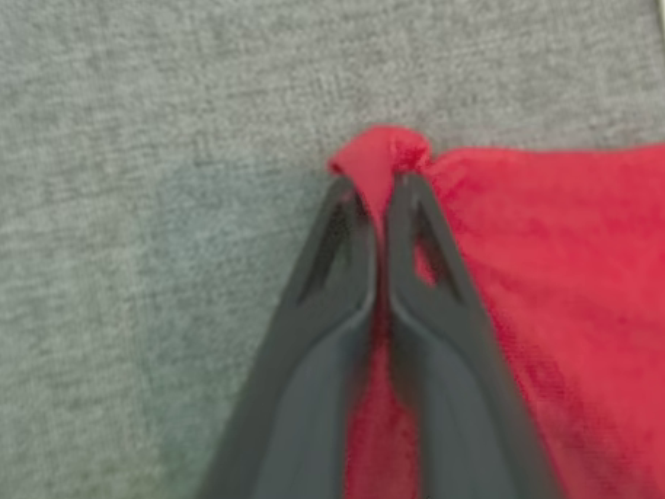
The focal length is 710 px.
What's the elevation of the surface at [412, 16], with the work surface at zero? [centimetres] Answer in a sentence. It's 0.0 cm up.
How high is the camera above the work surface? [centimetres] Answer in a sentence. The camera is at 9.3 cm.
